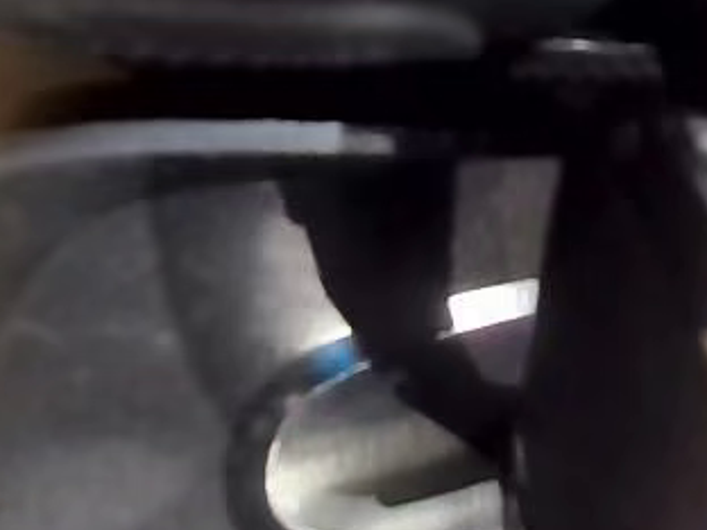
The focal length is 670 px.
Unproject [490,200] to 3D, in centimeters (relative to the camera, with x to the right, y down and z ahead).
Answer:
(1.8, -0.8, 8.7)

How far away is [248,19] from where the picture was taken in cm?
5.8

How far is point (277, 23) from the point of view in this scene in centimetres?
5.8

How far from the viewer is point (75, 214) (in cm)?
8.1

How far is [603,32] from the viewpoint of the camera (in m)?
0.059

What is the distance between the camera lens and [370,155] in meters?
0.067

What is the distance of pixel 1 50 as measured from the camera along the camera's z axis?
0.069m

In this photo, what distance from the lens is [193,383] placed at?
0.099 meters

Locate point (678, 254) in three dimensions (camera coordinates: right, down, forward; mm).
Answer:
(25, -1, 50)

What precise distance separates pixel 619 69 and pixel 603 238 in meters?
0.016

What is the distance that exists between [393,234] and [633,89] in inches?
1.57

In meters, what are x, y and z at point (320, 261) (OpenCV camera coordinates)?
(-0.004, -0.001, 0.092)

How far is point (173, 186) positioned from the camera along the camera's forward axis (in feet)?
0.272

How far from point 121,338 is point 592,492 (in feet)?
0.202

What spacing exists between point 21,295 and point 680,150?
76mm

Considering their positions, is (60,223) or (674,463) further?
(60,223)

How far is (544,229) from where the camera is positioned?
0.092 m

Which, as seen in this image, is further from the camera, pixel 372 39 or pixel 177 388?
pixel 177 388

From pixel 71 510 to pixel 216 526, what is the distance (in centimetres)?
2.1
